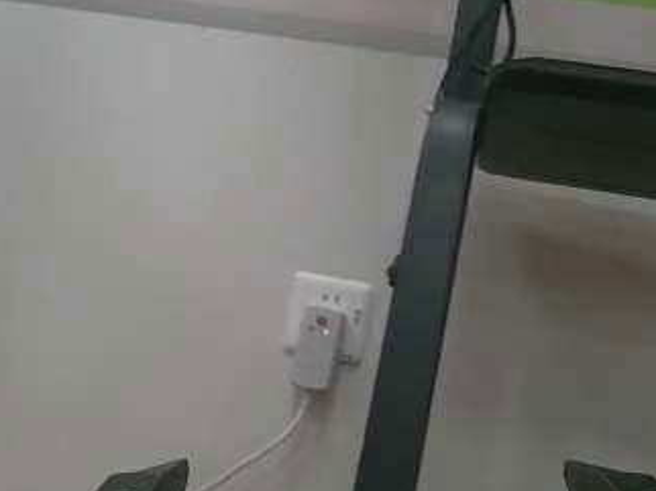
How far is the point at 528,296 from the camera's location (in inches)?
32.13

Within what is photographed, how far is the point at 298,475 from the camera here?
2.690ft

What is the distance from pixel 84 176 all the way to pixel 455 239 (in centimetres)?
48.2

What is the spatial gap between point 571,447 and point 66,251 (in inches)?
22.71

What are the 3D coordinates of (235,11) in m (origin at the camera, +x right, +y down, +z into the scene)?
(-0.101, -0.256, 0.892)

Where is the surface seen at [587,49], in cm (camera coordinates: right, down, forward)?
(27.2, -20.4, 84.1)

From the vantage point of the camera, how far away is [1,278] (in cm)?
88.8

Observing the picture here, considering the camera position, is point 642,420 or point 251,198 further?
point 251,198

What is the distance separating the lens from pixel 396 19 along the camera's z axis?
0.87m

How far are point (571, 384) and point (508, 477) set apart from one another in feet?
0.38

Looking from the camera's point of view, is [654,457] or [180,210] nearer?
[654,457]

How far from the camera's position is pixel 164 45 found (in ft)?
2.94

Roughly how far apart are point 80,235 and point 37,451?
24.0 centimetres

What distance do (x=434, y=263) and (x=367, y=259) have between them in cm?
26.9

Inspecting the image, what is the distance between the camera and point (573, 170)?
2.362 ft

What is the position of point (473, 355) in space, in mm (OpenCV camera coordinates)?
(151, 114, 816)

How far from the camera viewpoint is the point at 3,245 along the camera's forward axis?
89.2 centimetres

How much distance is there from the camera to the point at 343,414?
823 millimetres

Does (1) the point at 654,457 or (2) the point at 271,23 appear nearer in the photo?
(1) the point at 654,457

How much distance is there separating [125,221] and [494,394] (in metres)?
0.44

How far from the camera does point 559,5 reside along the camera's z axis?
0.85 m
